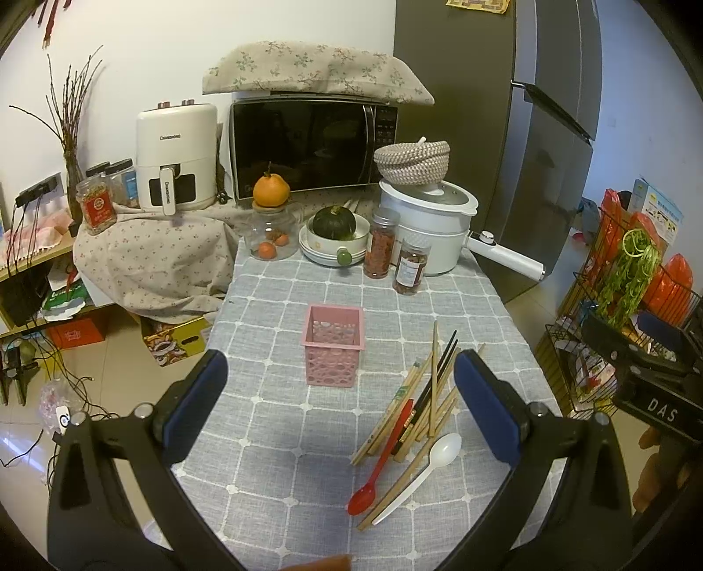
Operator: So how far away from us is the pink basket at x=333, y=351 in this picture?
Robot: 12.7 inches
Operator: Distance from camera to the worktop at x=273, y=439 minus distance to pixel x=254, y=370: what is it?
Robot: -3.4 inches
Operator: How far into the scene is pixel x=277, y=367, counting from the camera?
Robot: 15.4 inches
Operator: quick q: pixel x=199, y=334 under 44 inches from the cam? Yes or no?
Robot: yes
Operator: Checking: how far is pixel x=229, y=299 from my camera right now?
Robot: 19.7 inches
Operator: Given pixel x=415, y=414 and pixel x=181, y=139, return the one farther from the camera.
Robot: pixel x=181, y=139
